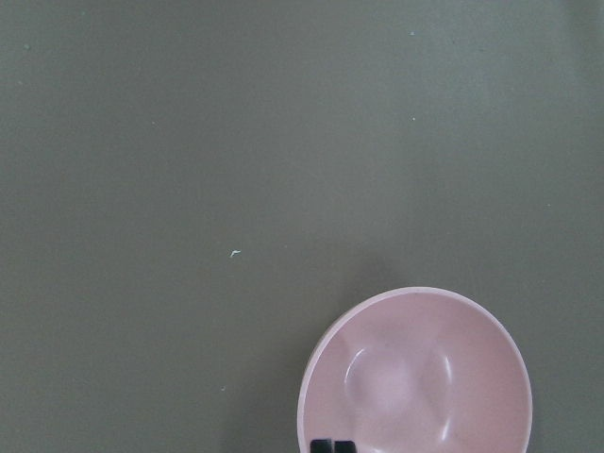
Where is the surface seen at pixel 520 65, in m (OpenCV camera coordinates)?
(0.161, -0.121, 0.323)

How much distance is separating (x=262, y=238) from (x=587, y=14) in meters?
0.304

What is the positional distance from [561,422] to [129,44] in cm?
38.7

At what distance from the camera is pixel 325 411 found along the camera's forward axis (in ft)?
0.875

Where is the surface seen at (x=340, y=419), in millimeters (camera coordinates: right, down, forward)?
(23, 118, 271)

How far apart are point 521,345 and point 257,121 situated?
0.239 m

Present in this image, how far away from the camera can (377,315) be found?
282 mm

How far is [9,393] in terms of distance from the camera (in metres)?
0.251

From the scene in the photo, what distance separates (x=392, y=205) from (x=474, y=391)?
0.128 meters

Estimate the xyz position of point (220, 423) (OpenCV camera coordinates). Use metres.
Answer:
(-0.050, 0.119, 0.269)

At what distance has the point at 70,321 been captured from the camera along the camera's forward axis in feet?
0.852

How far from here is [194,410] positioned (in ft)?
0.878

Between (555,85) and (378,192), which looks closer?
(378,192)

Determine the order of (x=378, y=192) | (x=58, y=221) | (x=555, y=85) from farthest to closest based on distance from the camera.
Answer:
(x=555, y=85) → (x=378, y=192) → (x=58, y=221)

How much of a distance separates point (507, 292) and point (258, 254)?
0.578 ft

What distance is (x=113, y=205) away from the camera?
0.269 metres

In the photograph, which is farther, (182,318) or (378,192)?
(378,192)

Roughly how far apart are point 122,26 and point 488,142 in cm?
25.8

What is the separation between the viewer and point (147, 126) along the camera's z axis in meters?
0.275

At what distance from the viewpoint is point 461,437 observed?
10.69 inches

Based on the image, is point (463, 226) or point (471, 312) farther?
point (463, 226)

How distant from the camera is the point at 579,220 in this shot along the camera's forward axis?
322mm

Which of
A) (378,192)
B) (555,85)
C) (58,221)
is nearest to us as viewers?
(58,221)
